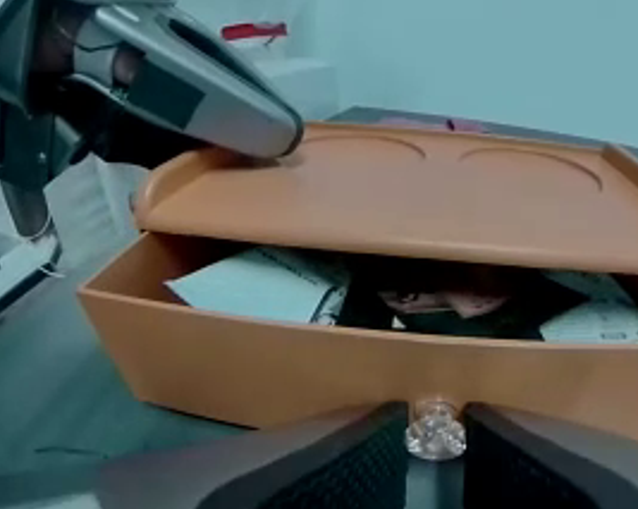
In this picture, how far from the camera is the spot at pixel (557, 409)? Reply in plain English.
97 mm.
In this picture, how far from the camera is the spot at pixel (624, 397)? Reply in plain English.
87 mm.
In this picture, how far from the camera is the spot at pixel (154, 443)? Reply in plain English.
149 mm.
